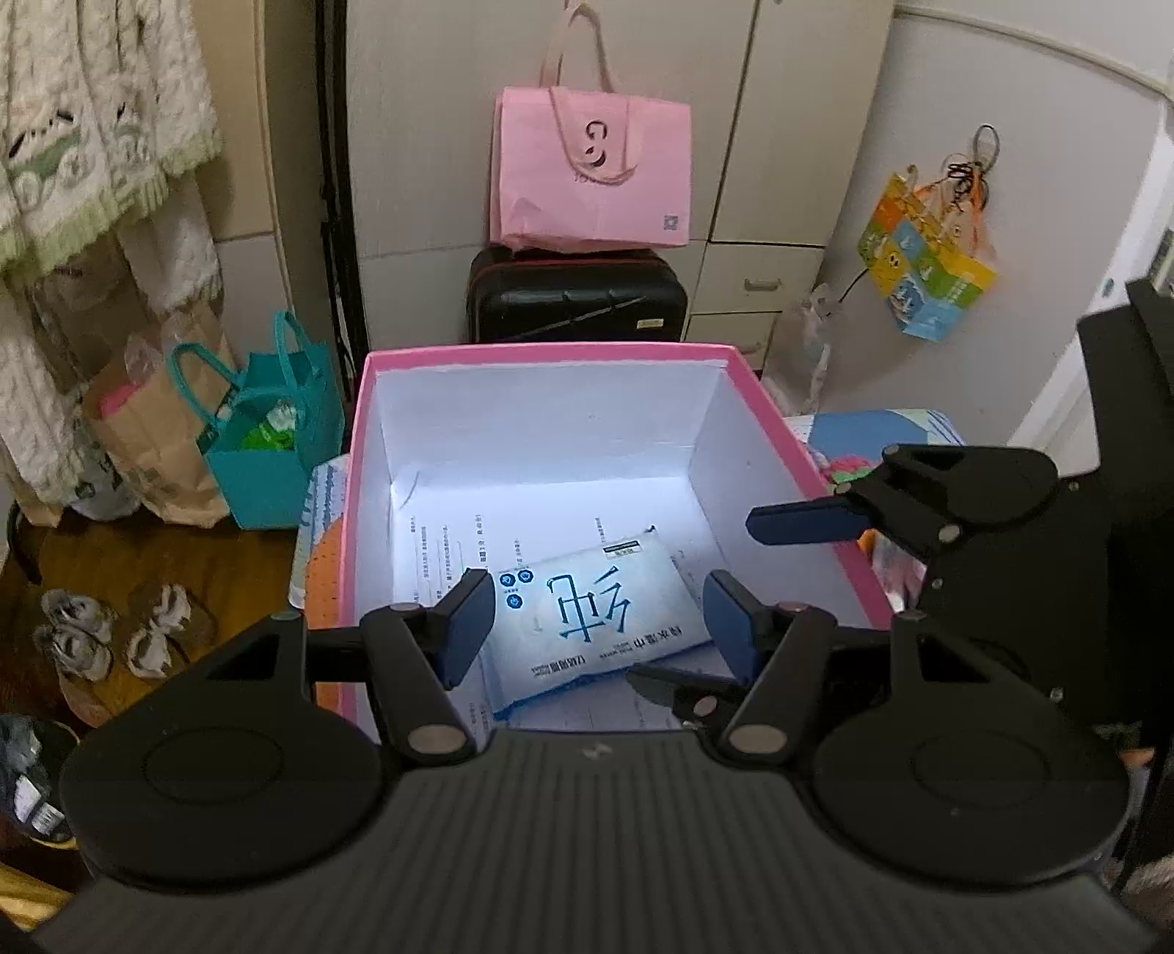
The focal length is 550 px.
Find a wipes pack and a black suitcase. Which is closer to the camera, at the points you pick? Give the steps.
Wipes pack: pixel (577, 617), depth: about 27.3 cm
Black suitcase: pixel (523, 296), depth: about 81.6 cm
Depths: 27.3 < 81.6
Closer: wipes pack
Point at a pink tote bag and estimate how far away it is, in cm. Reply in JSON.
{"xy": [588, 170], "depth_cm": 78.1}
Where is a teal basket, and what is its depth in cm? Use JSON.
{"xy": [263, 485], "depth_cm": 76.0}
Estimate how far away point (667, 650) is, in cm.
27.0
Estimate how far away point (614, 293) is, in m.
0.849
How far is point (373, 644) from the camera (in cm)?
8.5
